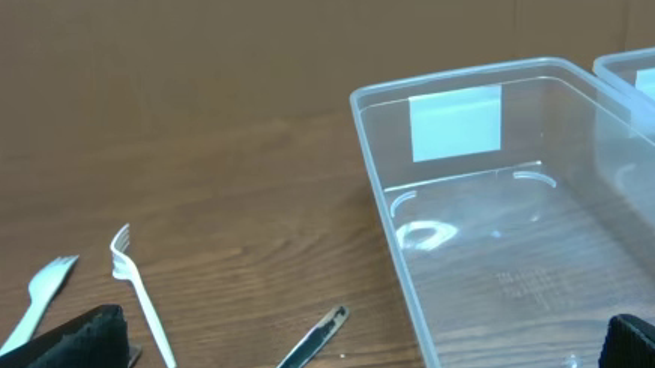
Lining up the fingers on the metal forks located at (292, 364) means moving them 0.05 metres to the left and 0.17 metres down.
From the fingertips, the distance to the white forks located at (143, 299) comes to 0.32 metres.
Along the tool axis, the metal forks located at (292, 364) sits beyond the tool tip by 0.14 metres.
